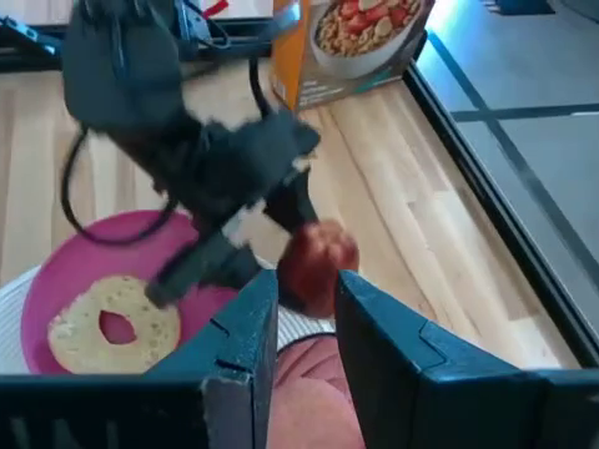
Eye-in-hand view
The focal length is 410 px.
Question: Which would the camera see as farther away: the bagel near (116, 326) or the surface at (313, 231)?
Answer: The bagel near (116, 326) is more distant.

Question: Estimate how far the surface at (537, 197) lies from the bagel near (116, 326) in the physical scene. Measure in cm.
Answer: I get 181.8 centimetres.

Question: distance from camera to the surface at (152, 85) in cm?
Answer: Looks like 20.5 centimetres.

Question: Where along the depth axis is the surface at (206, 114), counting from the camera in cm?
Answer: The camera is 52.7 centimetres from the surface at (206, 114).

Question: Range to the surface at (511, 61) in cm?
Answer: Estimated at 229.8 centimetres.

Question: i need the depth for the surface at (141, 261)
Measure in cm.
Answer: 38.2 centimetres from the camera.

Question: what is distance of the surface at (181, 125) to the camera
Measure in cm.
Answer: About 25.8 centimetres.

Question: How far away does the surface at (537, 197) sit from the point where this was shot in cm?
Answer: About 173.8 centimetres from the camera.

